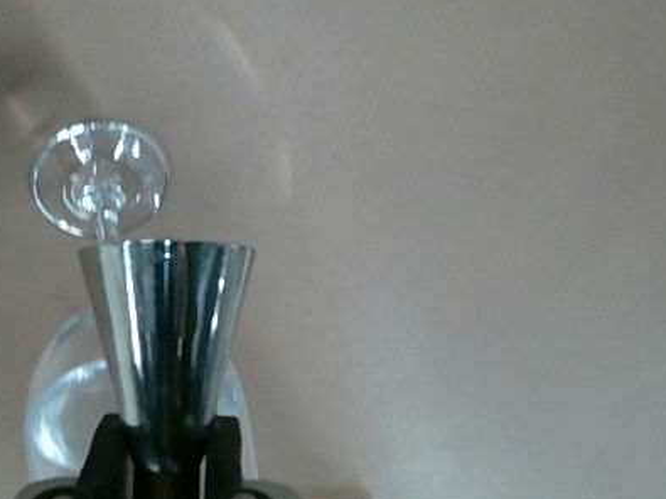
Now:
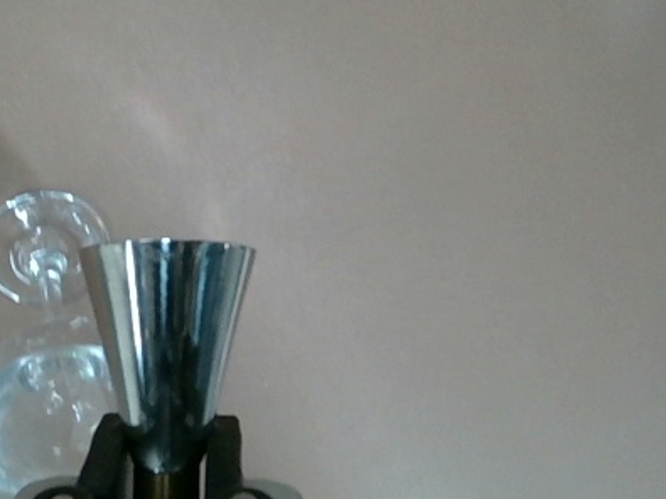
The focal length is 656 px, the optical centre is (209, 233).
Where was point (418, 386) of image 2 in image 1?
[459, 327]
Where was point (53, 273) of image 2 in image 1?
[109, 214]
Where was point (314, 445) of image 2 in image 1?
[346, 373]
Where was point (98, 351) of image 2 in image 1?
hidden
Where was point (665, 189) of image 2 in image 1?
out of view
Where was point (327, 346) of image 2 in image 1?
[377, 287]
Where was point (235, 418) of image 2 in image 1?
on the gripper
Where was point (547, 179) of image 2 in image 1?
[645, 136]
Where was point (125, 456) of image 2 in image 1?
on the gripper
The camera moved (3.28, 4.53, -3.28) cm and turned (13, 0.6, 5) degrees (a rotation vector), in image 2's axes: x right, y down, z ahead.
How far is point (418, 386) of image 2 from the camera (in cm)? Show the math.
Same point in image 1: (459, 327)
Lens distortion: small
Corrected for the turn = (459, 327) rotated by (-13, -0.6, -5) degrees = (479, 462)
Parallax in y = 462 - 386 = 76 px
Pixels from centre = 462 - 233 = 229 px
Depth = (focal length × move down - pixels from centre × move ahead) / parallax = (656 × 4.53 - 229 × (-3.28)) / 76 = (2971.68 - (-751.12)) / 76 = 3722.8 / 76 = 49.0 cm
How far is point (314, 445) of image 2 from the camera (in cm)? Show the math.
Same point in image 1: (346, 373)
Lens distortion: small
Corrected for the turn = (346, 373) rotated by (-13, -0.6, -5) degrees = (368, 525)
Parallax in y = 525 - 445 = 80 px
Pixels from centre = 525 - 233 = 292 px
Depth = (focal length × move down - pixels from centre × move ahead) / parallax = (656 × 4.53 - 292 × (-3.28)) / 80 = (2971.68 - (-957.76)) / 80 = 3929.44 / 80 = 49.1 cm
